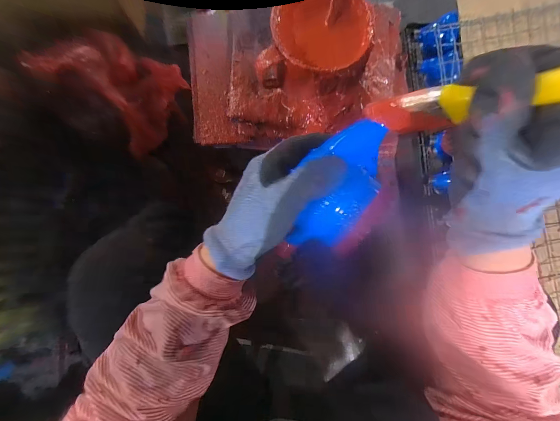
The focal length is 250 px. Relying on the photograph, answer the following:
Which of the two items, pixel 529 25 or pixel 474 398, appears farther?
pixel 529 25

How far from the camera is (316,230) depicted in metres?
0.22

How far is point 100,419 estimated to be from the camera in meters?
0.20

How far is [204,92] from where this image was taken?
43.7 cm

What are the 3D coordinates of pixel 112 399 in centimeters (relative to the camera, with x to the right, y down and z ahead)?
(-13.8, 15.5, 20.6)

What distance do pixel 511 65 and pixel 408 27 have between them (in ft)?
2.13

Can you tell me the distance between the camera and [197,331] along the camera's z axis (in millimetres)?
211

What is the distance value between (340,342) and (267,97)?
64.8cm

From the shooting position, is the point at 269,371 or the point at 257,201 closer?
the point at 257,201

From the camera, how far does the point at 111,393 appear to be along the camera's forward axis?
20.7cm

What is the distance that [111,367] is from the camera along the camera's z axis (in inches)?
8.42

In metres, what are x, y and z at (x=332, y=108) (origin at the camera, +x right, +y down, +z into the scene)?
(0.080, -0.155, 0.382)

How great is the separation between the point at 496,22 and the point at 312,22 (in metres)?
0.48

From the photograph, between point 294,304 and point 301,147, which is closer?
point 301,147

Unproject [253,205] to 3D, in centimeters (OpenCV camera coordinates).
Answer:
(-2.1, -0.4, 19.9)

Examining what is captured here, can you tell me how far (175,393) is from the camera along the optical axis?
215 mm

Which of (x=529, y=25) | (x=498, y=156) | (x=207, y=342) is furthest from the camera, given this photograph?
(x=529, y=25)

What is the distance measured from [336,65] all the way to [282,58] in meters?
0.07

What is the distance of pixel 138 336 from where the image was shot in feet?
0.69

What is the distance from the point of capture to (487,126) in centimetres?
13.9

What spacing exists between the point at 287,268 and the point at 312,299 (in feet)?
0.38

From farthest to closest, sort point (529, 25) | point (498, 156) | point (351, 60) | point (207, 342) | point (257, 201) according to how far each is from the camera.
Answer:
point (529, 25) > point (351, 60) > point (207, 342) > point (257, 201) > point (498, 156)

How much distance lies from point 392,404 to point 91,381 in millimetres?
362
